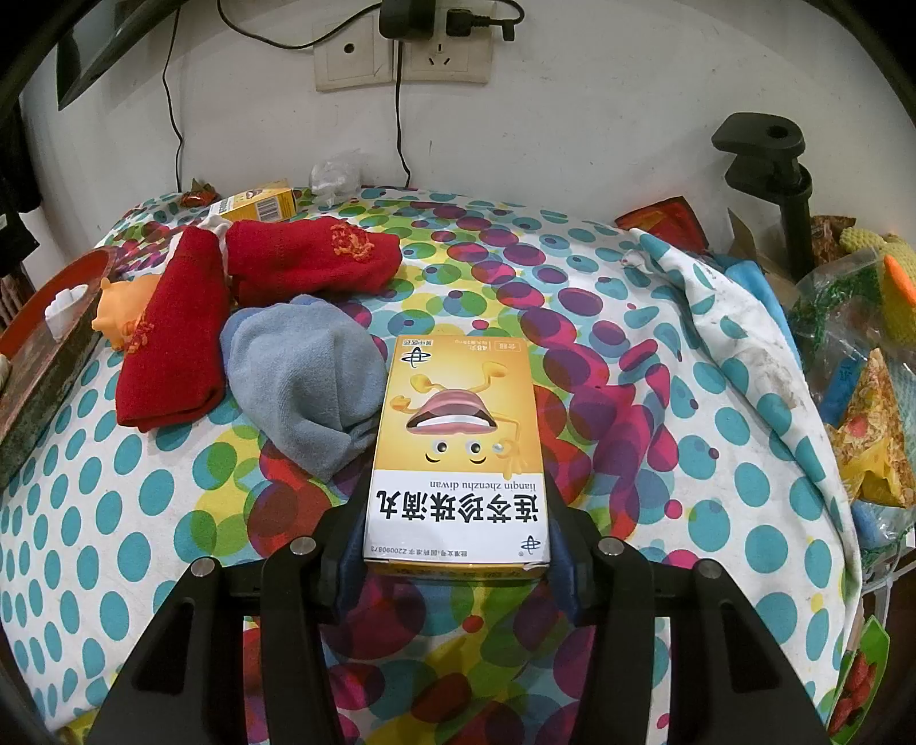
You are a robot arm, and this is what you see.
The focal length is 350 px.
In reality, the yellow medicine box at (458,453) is 2 inches wide.
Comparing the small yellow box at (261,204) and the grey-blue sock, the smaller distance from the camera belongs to the grey-blue sock.
